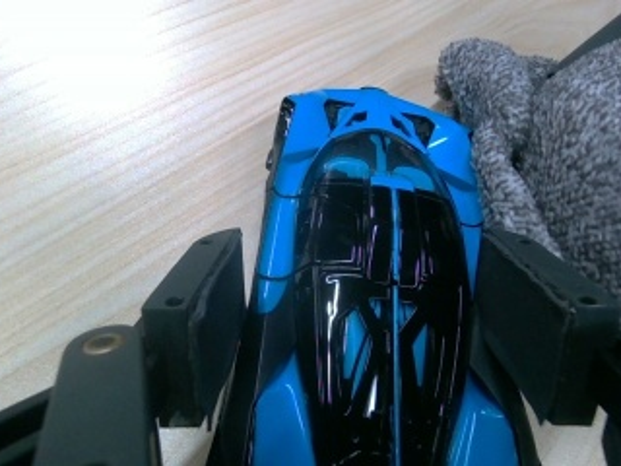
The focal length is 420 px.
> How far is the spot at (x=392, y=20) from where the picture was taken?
Its depth is about 215mm.
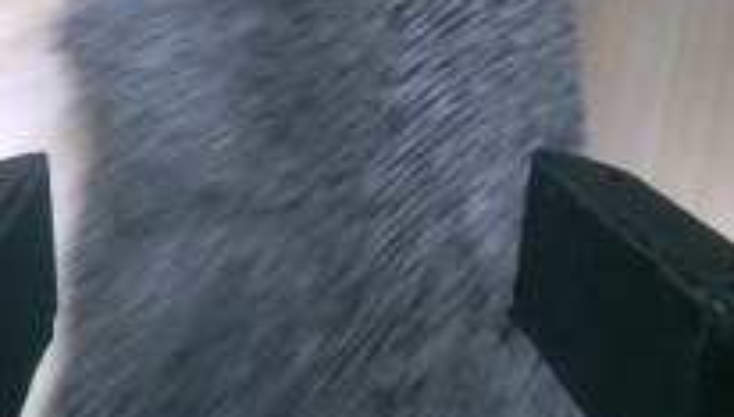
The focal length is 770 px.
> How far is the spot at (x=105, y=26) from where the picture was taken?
Its depth is about 160mm.
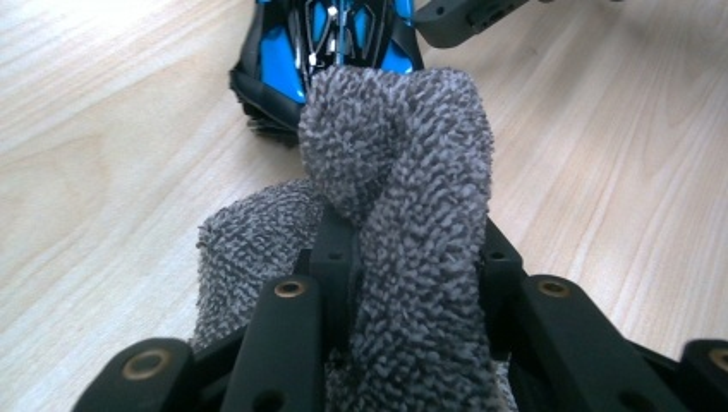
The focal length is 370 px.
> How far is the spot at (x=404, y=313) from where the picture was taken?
Its depth is about 66mm.
